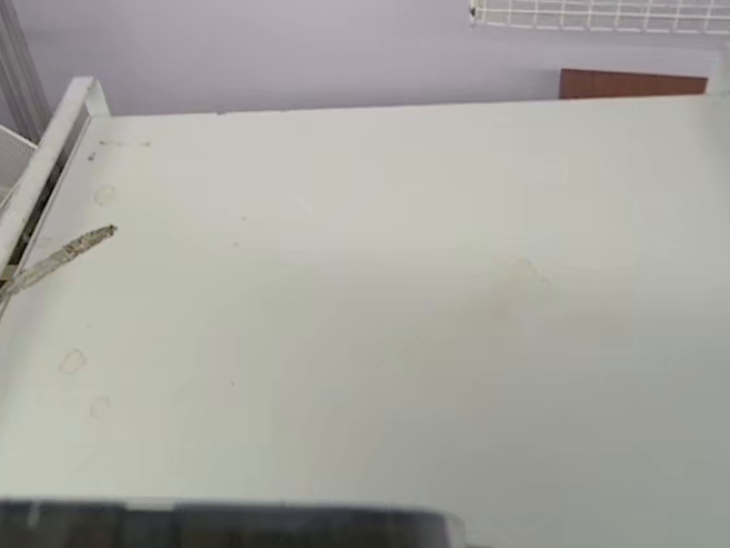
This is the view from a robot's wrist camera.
[request] Depth estimate for the surface at <438, 389>, please. A rough figure will do.
[reply] 26 cm
[request] What's the depth of the surface at <691, 476> in this frame? A rough figure will do.
[reply] 24 cm
[request] For this image, determine the depth of the surface at <17, 360>. A rough figure will do.
[reply] 27 cm
[request] Let me know the depth of the surface at <372, 36>. A rough figure will do.
[reply] 64 cm
[request] Find the distance between the surface at <372, 36> and the surface at <256, 75>. A rough figure will do.
[reply] 12 cm
[request] How far away from the viewer does the surface at <47, 475> sit? A rough figure will do.
[reply] 24 cm
[request] How do the surface at <256, 75> and the surface at <97, 133> compare, which is closer to the camera?
[reply] the surface at <97, 133>
